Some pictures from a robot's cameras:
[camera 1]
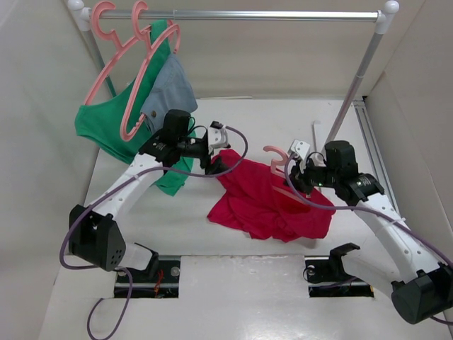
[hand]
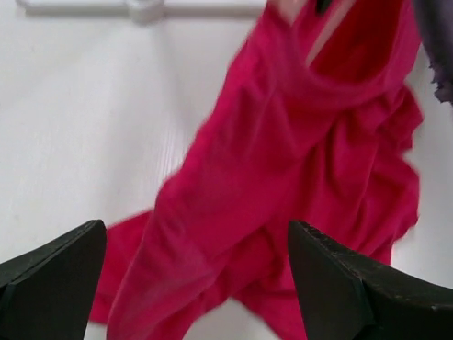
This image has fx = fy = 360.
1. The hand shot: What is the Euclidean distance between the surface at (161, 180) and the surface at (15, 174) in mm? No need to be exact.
~183 mm
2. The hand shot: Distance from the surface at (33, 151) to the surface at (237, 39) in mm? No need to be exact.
~289 mm
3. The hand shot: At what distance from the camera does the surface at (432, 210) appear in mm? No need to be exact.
~367 mm
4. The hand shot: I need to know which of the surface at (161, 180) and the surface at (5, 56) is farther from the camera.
the surface at (5, 56)
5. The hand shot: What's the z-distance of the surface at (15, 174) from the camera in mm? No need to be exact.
~417 mm
